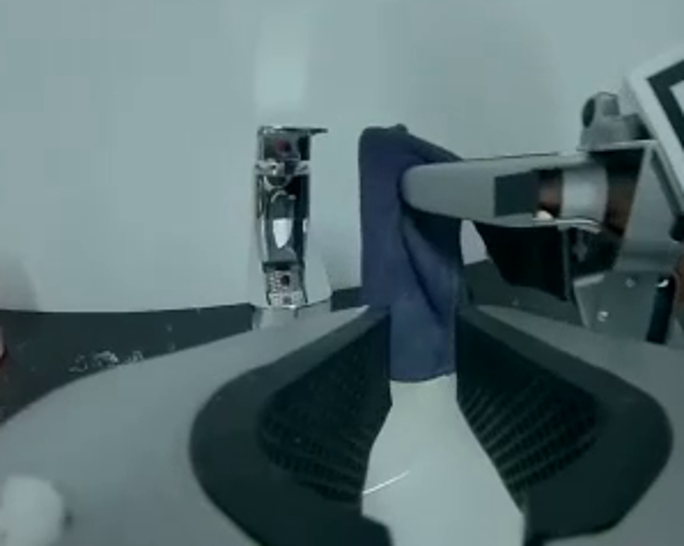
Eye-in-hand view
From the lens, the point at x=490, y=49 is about 32 cm away.
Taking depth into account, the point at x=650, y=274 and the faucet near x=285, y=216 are 24 cm apart.
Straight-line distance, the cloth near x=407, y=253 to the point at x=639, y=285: 12 cm.
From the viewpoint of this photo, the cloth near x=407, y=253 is 19 cm away.
